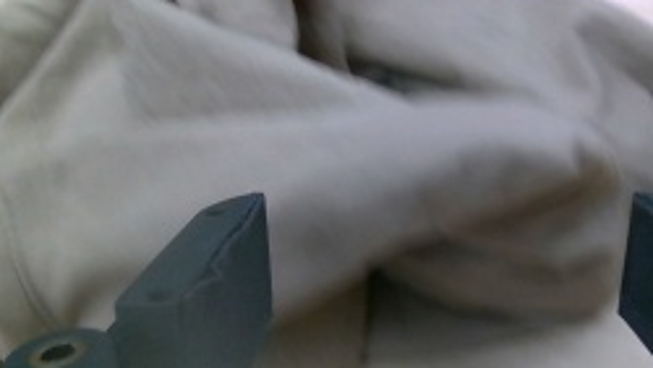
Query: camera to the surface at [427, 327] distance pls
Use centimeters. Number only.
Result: 21.1
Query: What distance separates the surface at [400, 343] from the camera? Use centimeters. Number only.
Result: 21.0
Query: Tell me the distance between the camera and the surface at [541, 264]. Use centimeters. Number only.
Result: 18.4
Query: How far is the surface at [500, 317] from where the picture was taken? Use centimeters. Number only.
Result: 20.7
